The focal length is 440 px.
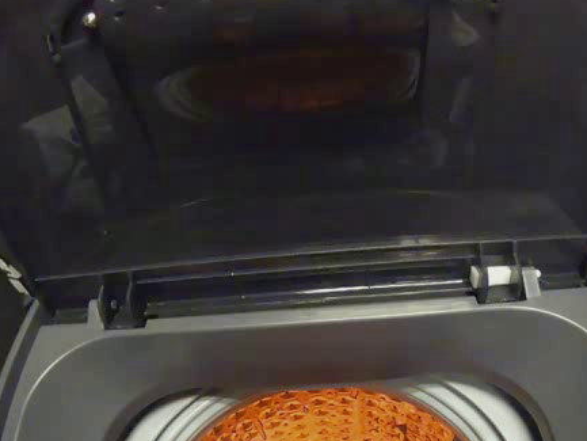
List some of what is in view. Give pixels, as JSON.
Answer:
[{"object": "drum", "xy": [321, 436]}]

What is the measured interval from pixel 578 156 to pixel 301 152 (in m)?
0.132

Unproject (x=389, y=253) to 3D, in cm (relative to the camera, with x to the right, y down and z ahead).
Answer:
(4.9, 1.8, 22.2)

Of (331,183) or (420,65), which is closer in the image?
(420,65)

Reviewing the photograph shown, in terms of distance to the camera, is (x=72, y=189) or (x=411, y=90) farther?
(x=72, y=189)

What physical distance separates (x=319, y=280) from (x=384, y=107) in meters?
0.106

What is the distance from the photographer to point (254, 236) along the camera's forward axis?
22.6 centimetres

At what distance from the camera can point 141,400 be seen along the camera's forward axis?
25.5cm

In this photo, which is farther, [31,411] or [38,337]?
[38,337]

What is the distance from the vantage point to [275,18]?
6.45 inches

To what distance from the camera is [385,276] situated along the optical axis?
0.226 metres

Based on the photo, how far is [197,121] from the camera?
194 mm

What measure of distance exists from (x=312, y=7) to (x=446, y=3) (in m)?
0.053

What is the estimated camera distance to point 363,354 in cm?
22.8

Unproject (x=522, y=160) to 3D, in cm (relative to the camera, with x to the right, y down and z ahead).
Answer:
(10.5, -3.6, 18.8)

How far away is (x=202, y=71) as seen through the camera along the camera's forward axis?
18.0 cm

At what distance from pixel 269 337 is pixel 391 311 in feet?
0.214

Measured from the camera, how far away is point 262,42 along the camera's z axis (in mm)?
171
